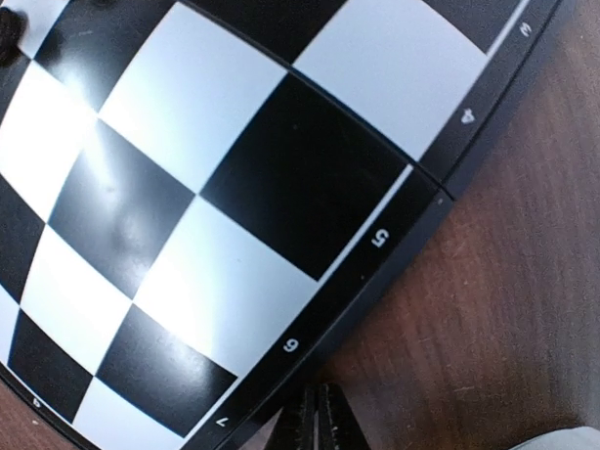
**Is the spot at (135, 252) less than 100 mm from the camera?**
yes

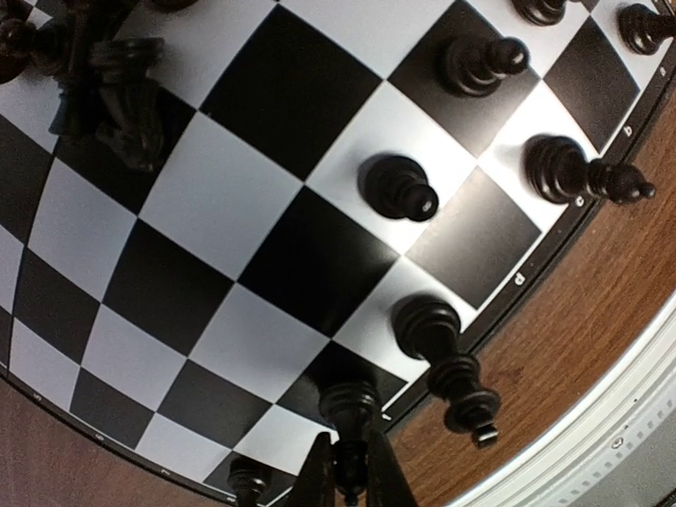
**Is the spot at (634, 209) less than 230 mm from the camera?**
yes

